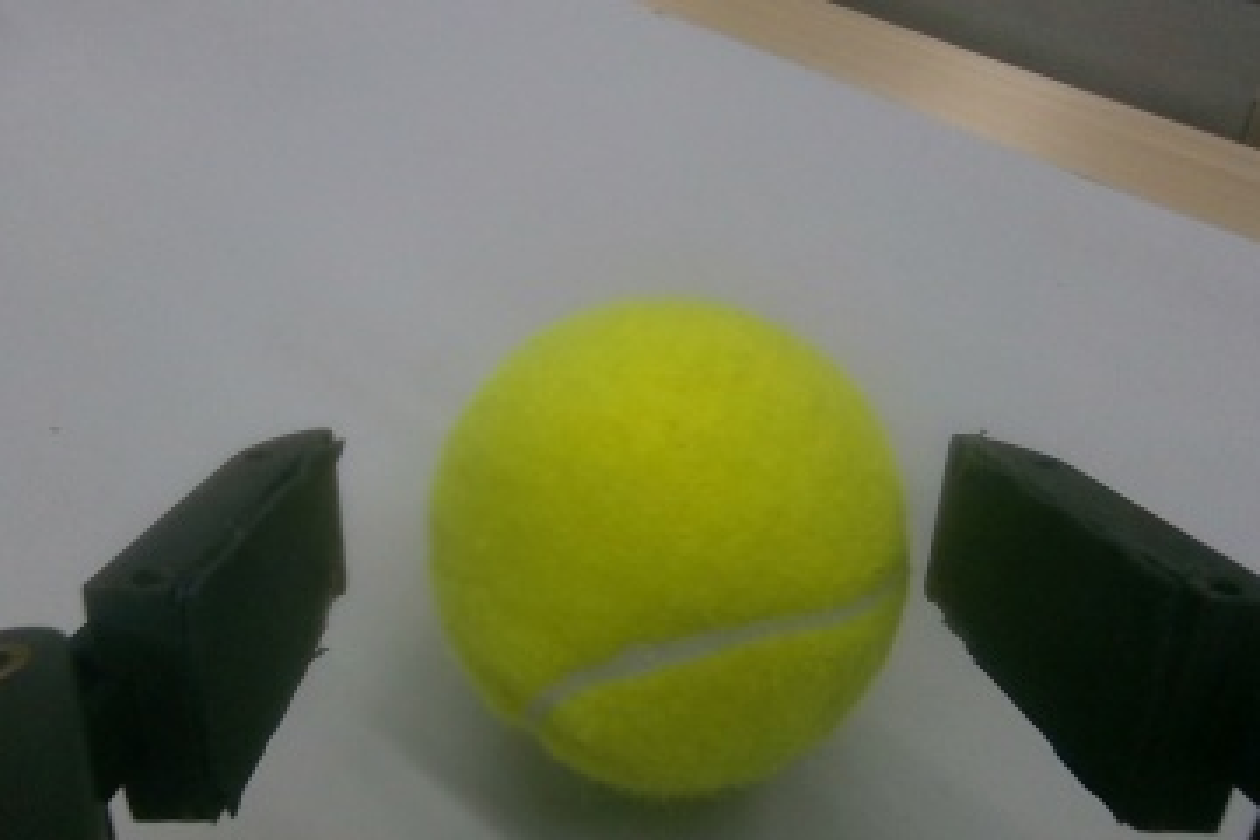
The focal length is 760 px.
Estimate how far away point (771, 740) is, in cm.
9.1
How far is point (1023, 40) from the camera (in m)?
1.712
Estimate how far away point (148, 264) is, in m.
0.188
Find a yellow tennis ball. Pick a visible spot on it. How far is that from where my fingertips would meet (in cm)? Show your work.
Where the fingertips would meet: at (625, 477), depth ~ 11.2 cm
Yellow tennis ball: at (673, 533), depth ~ 8.5 cm
Forward = object depth - fingertip depth = 8.5 - 11.2 = -2.7 cm
Right of the fingertips ~ 0.3 cm
Down from the fingertips ~ 0.4 cm
Straight-line distance = sqrt(forward**2 + right**2 + down**2) = sqrt((-2.7)**2 + 0.3**2 + 0.4**2) = 2.7 cm
